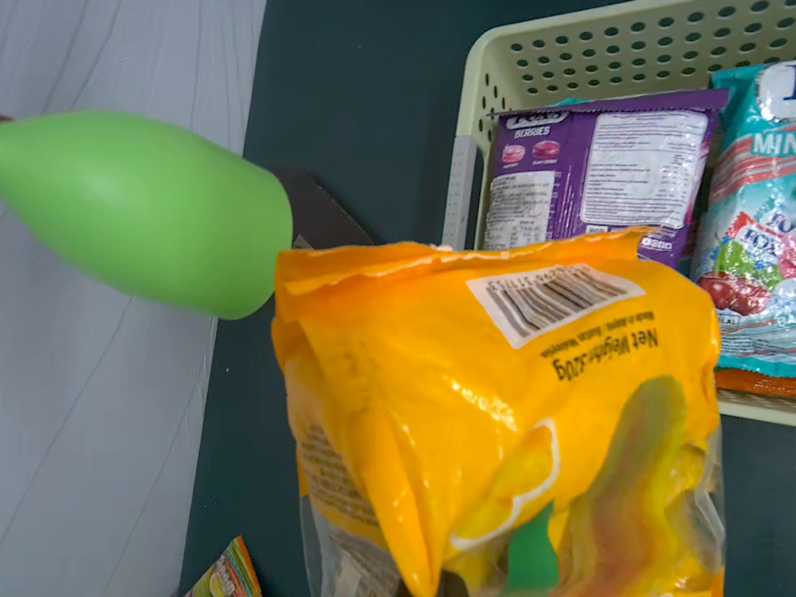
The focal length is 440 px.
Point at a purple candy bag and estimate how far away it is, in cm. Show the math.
Location: (594, 165)
Edge pixels: (489, 158), (701, 179)
Span in the image = √((701 − 489)² + (179 − 158)²) = 213 px
Real span ≈ 12.9 cm
Depth = focal length × real span ÷ span in the image = 440 × 12.9 ÷ 213 = 26.6 cm
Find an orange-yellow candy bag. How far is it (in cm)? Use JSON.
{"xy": [498, 385], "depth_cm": 8.9}
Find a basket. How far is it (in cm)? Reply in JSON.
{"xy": [646, 45], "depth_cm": 26.8}
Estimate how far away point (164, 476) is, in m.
0.493
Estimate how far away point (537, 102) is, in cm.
33.6
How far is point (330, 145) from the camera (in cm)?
43.9
